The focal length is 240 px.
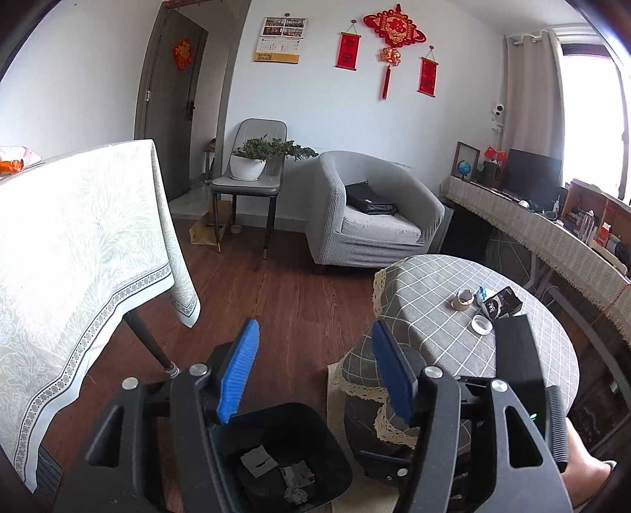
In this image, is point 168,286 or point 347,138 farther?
point 347,138

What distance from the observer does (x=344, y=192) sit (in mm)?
1072

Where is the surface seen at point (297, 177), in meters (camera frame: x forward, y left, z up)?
(1.641, 0.116, 0.592)

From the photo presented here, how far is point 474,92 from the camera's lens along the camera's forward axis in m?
1.27

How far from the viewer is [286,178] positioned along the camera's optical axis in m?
1.64

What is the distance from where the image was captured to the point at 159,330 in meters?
0.82

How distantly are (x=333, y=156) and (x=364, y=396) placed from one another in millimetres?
1379

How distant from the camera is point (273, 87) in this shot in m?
1.35

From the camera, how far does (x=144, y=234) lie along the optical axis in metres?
0.34

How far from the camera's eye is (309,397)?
710 millimetres

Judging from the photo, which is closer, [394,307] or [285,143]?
[394,307]

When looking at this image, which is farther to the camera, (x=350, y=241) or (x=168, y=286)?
(x=350, y=241)

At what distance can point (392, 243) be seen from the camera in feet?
4.09

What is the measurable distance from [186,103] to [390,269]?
267.1 cm

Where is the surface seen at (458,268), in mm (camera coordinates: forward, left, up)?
(518, -354, -17)

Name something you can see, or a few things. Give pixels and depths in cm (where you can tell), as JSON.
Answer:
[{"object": "round checked table", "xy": [446, 316], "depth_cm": 34.5}, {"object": "bin", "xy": [284, 454], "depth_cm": 50.9}, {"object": "pale tablecloth", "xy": [79, 245]}, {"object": "tape roll", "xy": [462, 299]}, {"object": "blue scrap", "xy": [482, 294], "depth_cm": 39.0}, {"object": "black packet", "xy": [503, 302], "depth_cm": 33.7}]

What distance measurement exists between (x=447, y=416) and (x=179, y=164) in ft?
9.30

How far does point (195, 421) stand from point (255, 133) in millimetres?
1692
